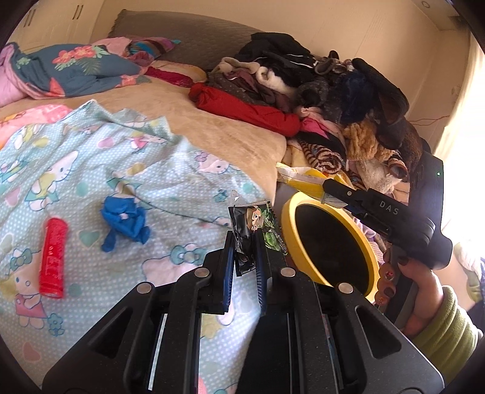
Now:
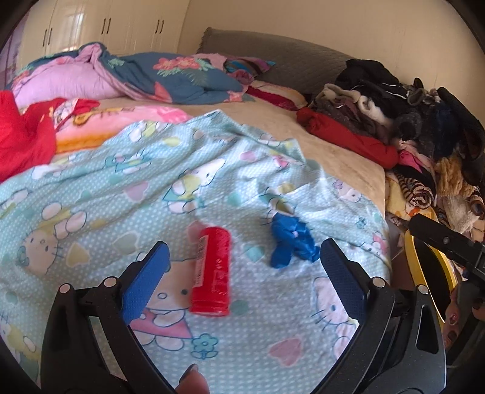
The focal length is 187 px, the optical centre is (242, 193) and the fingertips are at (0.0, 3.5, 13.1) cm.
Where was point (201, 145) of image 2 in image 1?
[64, 141]
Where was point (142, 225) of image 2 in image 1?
[14, 226]
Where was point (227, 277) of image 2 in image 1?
[59, 262]
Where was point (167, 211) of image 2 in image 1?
[29, 210]
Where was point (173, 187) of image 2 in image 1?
[32, 187]
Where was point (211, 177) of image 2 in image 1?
[67, 171]
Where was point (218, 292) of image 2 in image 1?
[51, 275]
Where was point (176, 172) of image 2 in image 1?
[40, 172]
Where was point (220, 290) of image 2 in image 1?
[50, 273]
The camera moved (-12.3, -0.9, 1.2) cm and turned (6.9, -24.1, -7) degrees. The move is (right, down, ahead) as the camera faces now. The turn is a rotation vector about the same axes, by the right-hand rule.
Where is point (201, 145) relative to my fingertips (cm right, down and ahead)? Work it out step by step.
Match in image 1: (64, 141)
Lens distortion: too large to triangulate
Depth by eye: about 32.4 cm
Right of the camera: about -7.3 cm
Down from the camera: about -8.5 cm
From the fingertips = (right, down, depth) - fingertips = (-7.3, -8.5, 32.4) - (0.0, 3.5, 13.1) = (-7.3, -12.0, 19.3) cm
Would the fingertips close on that exact spot? no
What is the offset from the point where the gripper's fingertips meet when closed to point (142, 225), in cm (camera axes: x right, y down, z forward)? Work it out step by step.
Match in image 1: (14, 226)
Lens distortion: too large to triangulate
Depth by eye: about 18.7 cm
Right of the camera: about -11.2 cm
Down from the camera: about 3.7 cm
From the fingertips = (right, down, depth) - fingertips = (-11.2, 3.7, 18.7) - (0.0, 3.5, 13.1) = (-11.2, 0.2, 5.6) cm
Would the fingertips close on that exact spot? no
